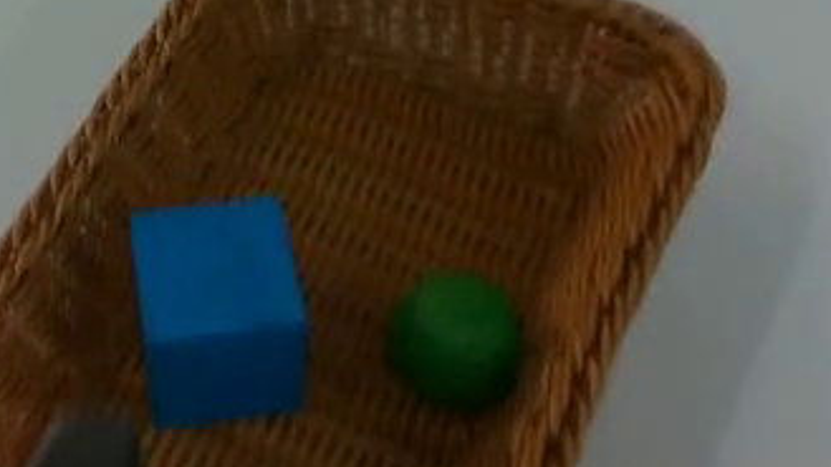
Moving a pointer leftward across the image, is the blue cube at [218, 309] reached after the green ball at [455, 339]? Yes
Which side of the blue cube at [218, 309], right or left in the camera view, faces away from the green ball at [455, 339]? Left
